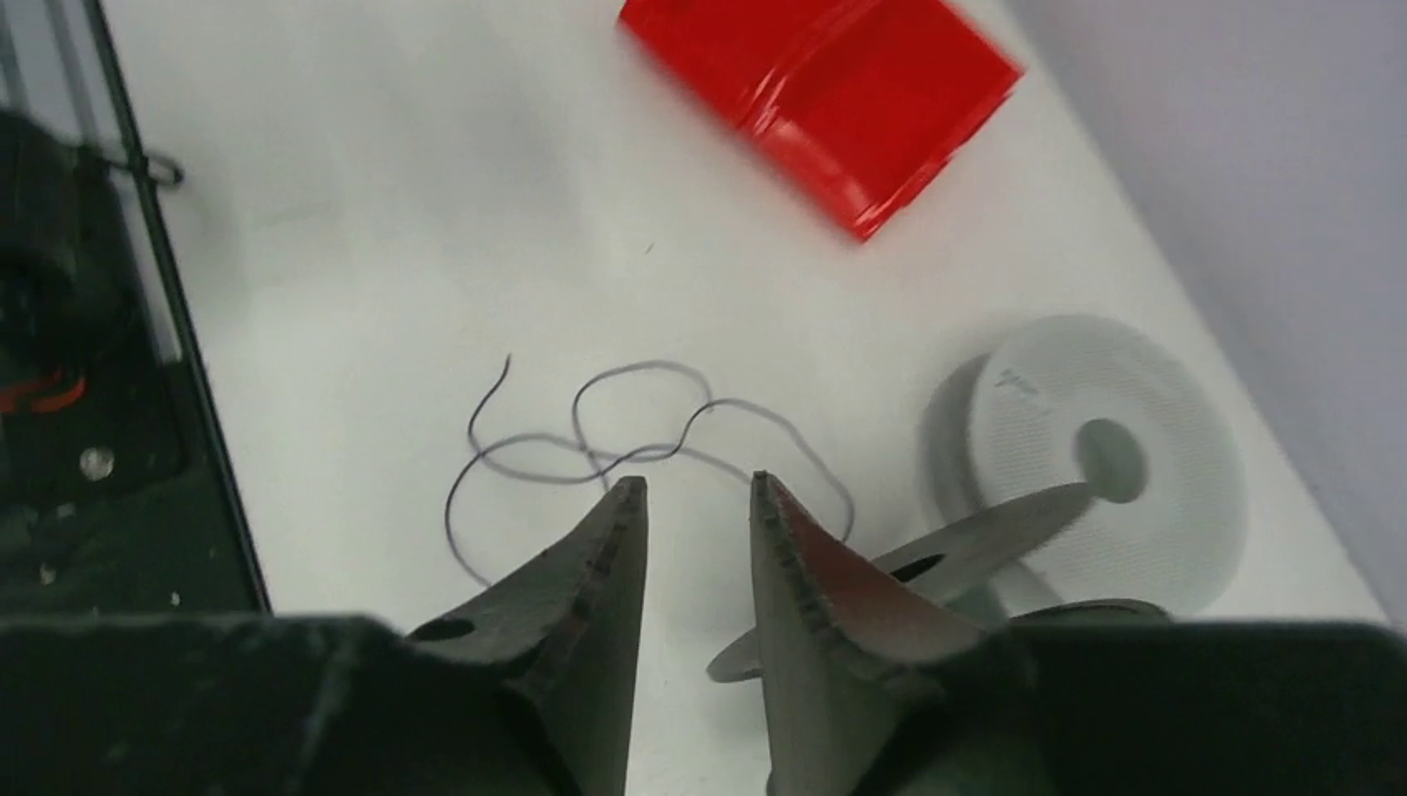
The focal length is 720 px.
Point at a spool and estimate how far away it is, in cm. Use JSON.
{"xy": [1077, 407], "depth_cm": 44.7}
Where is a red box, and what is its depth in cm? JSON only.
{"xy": [856, 83], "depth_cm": 52.2}
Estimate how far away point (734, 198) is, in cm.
51.8
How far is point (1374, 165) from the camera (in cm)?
48.2
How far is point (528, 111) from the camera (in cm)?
50.1
